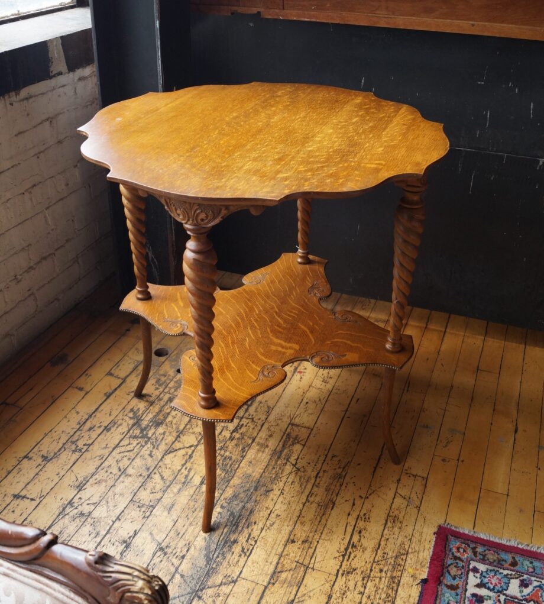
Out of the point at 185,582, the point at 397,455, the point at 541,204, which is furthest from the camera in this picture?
the point at 541,204

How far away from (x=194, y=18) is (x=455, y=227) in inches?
50.4

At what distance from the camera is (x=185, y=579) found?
5.74 feet

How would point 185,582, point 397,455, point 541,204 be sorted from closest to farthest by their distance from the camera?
point 185,582
point 397,455
point 541,204

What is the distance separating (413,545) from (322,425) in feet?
1.76

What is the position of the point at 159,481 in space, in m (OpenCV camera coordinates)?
(-0.33, 0.53, 2.04)

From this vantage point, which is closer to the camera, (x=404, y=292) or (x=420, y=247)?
(x=404, y=292)

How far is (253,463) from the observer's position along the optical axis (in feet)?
6.96

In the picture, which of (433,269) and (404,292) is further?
(433,269)

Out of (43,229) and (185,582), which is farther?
(43,229)

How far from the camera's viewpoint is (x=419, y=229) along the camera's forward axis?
1.84 m

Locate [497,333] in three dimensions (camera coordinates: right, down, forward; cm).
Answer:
(89, 12, 275)

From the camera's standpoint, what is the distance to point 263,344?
6.59ft

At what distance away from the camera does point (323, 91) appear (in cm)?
219

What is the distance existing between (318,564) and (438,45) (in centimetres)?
174

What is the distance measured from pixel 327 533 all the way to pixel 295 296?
2.47ft

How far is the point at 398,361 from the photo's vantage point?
1.98 meters

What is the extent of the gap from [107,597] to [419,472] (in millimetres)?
1484

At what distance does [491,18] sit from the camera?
88.0 inches

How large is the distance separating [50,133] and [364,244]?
1282mm

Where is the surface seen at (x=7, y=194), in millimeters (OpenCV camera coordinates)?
(-896, -363, 2354)

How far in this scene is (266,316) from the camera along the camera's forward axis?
2.14 metres

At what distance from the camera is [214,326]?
6.93ft
